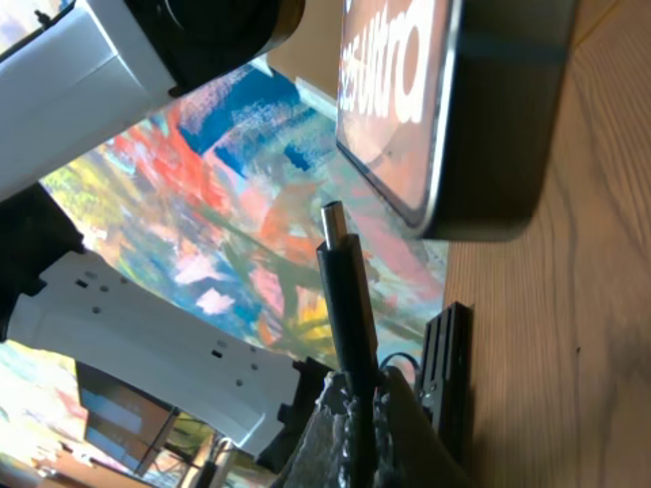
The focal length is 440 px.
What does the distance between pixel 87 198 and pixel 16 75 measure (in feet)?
3.47

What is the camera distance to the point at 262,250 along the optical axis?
42.79 inches

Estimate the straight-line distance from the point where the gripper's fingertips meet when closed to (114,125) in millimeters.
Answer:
192

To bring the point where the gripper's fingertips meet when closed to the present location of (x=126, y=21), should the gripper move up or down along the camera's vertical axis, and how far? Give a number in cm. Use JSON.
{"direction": "up", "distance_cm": 12.8}

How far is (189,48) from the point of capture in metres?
0.19

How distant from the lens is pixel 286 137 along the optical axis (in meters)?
0.86

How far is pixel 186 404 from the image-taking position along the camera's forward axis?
31.2cm

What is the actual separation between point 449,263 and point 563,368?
0.30m

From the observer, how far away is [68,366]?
1893mm

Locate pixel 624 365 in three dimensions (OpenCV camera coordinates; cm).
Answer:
(19.6, 8.0, 27.4)

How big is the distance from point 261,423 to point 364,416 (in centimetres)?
26.5

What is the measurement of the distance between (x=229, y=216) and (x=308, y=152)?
0.921ft

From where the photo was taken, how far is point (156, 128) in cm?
94.9

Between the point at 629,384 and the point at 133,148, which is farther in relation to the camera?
the point at 133,148

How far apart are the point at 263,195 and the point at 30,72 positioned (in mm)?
766

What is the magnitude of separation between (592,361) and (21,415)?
9.595ft

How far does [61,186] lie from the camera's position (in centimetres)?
116.2

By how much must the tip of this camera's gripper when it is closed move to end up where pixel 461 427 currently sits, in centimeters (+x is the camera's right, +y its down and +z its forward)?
(11.9, 13.3, 29.8)

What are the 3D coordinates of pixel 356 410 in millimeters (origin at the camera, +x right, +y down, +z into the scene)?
(5, 29, 76)

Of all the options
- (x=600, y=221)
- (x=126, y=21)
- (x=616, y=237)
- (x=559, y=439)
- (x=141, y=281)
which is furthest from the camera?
(x=141, y=281)

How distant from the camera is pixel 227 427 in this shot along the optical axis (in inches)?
12.42

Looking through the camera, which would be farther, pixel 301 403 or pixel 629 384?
pixel 301 403

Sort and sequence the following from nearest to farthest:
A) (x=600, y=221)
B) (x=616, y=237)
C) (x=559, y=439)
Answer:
(x=559, y=439)
(x=616, y=237)
(x=600, y=221)

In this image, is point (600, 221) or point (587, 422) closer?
point (587, 422)

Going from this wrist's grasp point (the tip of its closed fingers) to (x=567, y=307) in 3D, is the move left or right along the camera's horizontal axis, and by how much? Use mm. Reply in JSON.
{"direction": "right", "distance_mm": 195}

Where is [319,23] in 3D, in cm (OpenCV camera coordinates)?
(-0.8, -34.6, 68.8)

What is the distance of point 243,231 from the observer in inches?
41.93
